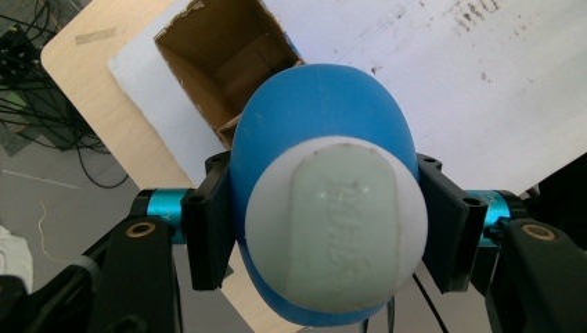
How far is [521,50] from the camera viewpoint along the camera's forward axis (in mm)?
390

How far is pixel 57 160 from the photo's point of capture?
1.288m

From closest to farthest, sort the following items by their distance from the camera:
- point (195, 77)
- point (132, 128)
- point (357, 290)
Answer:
point (357, 290) → point (195, 77) → point (132, 128)

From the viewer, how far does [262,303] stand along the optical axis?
0.473m

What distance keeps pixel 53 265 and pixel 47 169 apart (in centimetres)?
43.7

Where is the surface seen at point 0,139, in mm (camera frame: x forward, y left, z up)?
(1302, 1278, 119)

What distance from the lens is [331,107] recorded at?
8.6 cm

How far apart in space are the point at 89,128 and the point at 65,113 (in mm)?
114

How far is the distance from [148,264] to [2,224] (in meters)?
1.836

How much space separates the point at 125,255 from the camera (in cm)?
6.1

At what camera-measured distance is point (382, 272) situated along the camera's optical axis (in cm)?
6.4

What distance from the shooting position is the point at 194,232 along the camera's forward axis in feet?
0.260

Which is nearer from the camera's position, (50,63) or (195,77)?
(195,77)

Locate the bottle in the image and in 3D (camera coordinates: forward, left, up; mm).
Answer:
(319, 113), at (85, -7, 15)

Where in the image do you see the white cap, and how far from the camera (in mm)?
(335, 226), 64 mm

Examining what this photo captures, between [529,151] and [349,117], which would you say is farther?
[529,151]

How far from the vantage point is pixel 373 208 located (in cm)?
6.4

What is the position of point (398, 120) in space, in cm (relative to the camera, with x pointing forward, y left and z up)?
(9.5, -3.3, 1.5)

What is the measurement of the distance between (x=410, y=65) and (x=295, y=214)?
0.401 metres
